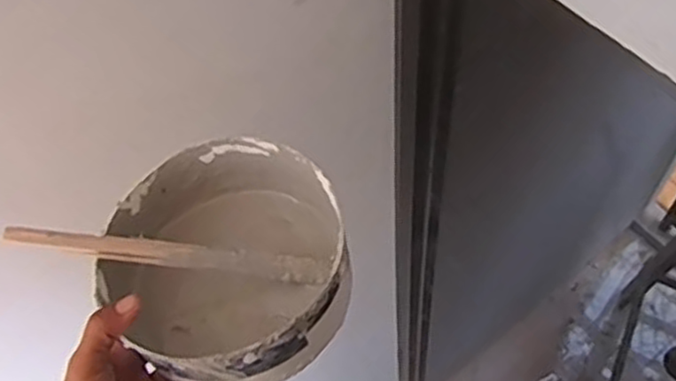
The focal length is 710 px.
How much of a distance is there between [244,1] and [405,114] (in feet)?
1.173

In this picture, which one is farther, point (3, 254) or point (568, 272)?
point (568, 272)

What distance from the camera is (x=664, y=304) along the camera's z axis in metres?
2.606

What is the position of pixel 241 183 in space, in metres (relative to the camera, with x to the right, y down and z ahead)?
(-0.080, -0.006, 0.595)

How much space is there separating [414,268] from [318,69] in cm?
71.0

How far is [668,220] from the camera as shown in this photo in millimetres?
2532

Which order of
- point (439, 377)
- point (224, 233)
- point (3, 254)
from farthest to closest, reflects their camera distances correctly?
1. point (439, 377)
2. point (3, 254)
3. point (224, 233)

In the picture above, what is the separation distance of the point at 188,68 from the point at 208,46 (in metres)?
0.030

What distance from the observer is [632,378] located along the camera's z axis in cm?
240.7

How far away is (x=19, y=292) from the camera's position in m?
0.718

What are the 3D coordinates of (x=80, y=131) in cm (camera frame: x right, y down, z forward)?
(-24.5, -5.6, 68.2)

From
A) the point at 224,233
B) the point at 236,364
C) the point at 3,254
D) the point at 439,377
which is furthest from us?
the point at 439,377

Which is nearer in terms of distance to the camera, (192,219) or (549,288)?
(192,219)

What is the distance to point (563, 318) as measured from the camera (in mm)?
2550

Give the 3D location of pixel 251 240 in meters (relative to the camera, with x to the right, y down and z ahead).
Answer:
(-0.072, 0.041, 0.590)

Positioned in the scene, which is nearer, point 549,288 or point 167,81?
point 167,81

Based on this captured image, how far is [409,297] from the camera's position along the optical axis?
1540 mm

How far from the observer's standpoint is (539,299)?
2566 mm

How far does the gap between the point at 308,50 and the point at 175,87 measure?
145 millimetres

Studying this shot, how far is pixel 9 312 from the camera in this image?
71.8cm

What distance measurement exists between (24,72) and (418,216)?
759mm

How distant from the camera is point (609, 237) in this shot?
2.534 m

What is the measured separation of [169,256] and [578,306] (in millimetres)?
2297
